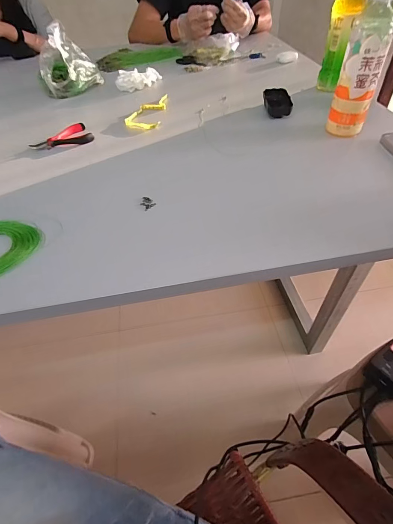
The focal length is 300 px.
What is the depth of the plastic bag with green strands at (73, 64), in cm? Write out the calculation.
Edges: (49, 24), (102, 84)
Actual size parallel to the image plane ≈ 20.1 cm
Size in pixels = √((102 − 49)² + (84 − 24)²) = 80 px
Distance from the camera = focal length × actual size / size in pixels = 300 × 20.1 / 80 = 75.4 cm
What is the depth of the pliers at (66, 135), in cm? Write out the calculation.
Edges: (28, 146), (92, 133)
Actual size parallel to the image plane ≈ 12.9 cm
Size in pixels = √((92 − 28)² + (146 − 133)²) = 65 px
Distance from the camera = focal length × actual size / size in pixels = 300 × 12.9 / 65 = 59.5 cm
